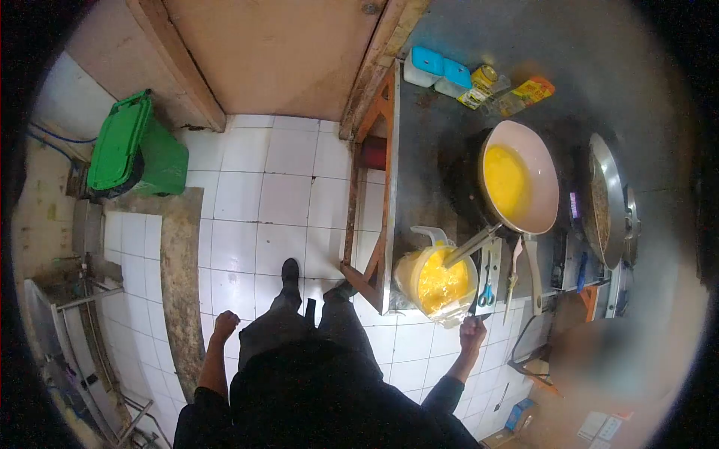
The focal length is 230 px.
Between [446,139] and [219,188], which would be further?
[219,188]

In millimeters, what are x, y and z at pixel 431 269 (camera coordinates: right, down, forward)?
(133, 72, 439)

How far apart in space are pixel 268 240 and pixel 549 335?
2.94m

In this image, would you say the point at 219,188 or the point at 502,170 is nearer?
the point at 502,170

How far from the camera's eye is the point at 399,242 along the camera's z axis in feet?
1.97

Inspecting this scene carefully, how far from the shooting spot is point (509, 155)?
50.7cm

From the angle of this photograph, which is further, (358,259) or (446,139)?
(358,259)

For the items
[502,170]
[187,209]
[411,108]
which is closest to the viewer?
[502,170]

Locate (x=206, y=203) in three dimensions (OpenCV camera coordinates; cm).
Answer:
(-97.2, -18.1, 117.4)

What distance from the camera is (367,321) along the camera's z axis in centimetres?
138.8

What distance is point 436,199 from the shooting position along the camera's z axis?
2.028ft

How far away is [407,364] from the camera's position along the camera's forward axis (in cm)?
143.2

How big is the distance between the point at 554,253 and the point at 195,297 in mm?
1961

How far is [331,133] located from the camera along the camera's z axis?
1.38 m

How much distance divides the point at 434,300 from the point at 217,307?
132.2 cm

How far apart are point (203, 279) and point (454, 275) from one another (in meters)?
1.41

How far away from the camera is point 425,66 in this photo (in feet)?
1.82

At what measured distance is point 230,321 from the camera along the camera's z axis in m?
0.57

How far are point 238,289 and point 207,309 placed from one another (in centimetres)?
26.9

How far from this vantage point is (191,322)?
3.611 feet

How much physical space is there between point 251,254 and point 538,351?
9.347ft

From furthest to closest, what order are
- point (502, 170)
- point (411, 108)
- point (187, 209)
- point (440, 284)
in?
point (187, 209)
point (411, 108)
point (502, 170)
point (440, 284)

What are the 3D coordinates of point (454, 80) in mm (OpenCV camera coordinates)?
(290, -485, 577)
